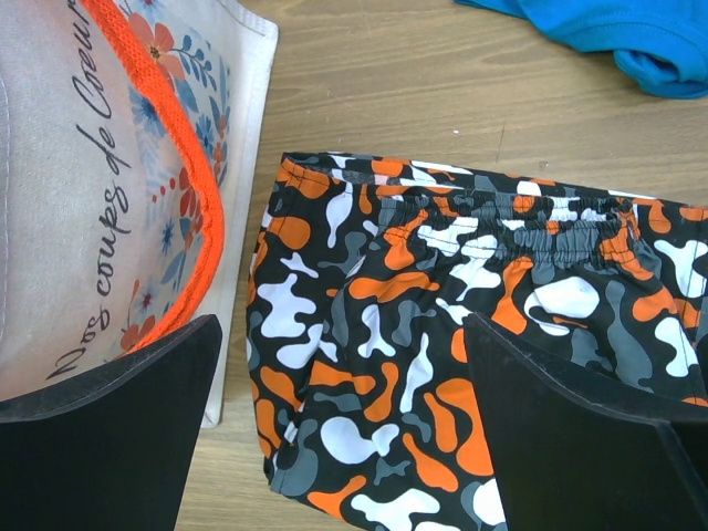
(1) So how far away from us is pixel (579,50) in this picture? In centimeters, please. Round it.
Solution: approximately 30 cm
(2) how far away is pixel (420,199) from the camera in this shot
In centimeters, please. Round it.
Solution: approximately 32 cm
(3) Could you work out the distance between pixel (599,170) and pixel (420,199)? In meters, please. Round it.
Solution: approximately 0.13 m
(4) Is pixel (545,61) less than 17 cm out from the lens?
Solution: no
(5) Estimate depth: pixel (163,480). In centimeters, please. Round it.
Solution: approximately 11 cm
